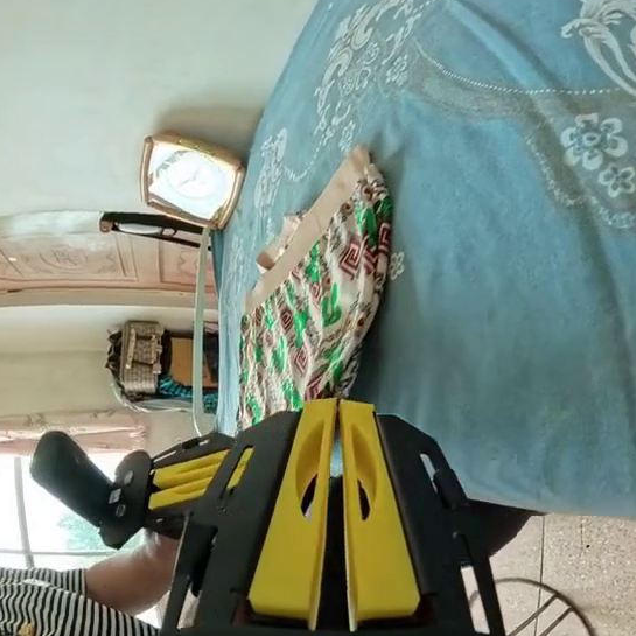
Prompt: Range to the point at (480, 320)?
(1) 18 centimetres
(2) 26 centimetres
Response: 1

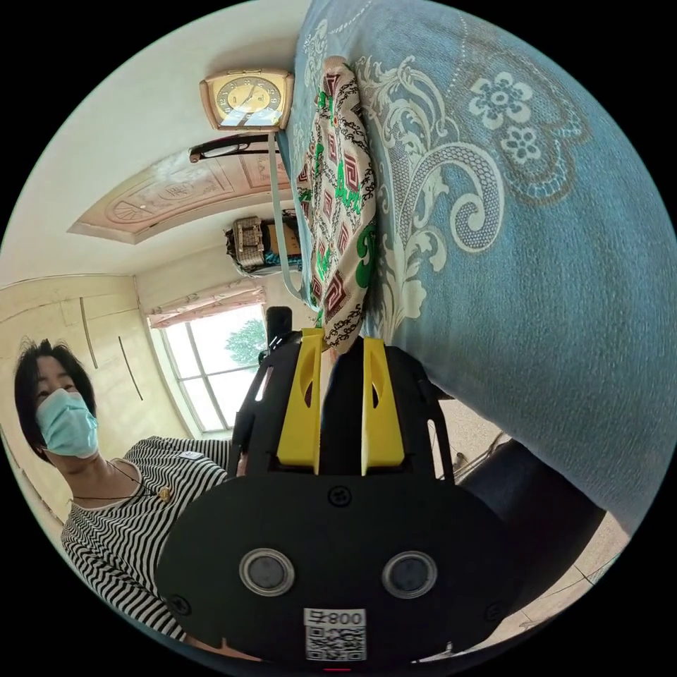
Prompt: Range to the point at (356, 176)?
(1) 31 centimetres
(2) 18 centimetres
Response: 2

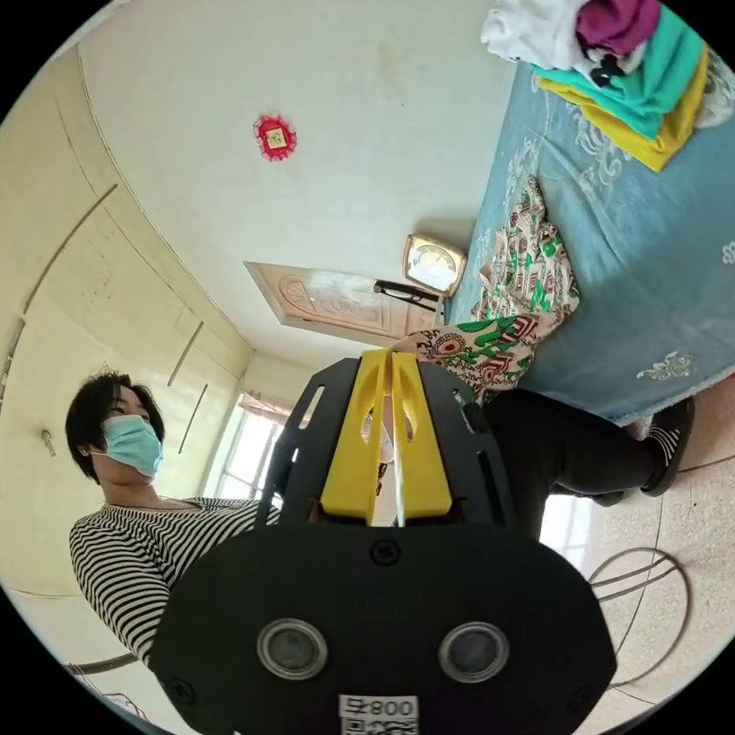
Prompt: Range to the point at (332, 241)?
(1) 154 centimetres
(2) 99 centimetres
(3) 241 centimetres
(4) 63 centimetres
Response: 1

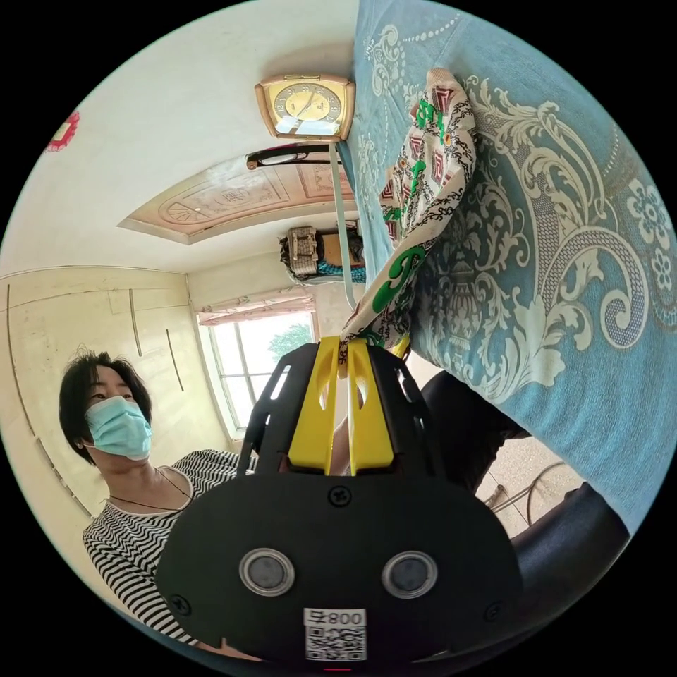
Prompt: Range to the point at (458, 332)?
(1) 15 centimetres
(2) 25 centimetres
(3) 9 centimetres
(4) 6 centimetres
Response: 2

